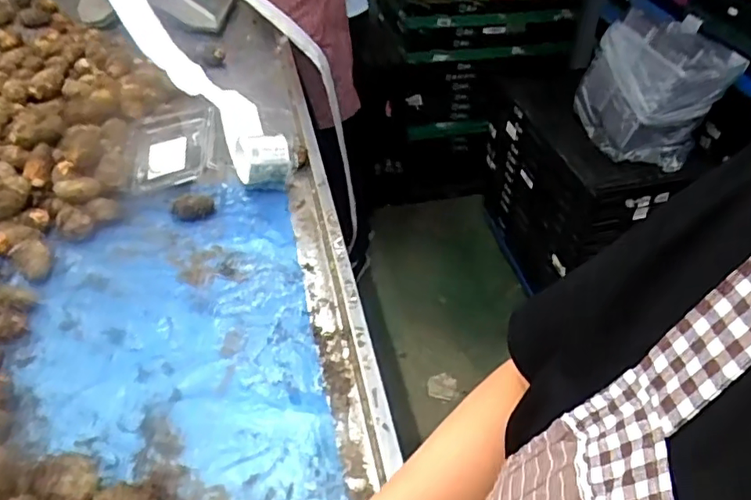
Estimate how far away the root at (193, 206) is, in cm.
82.9
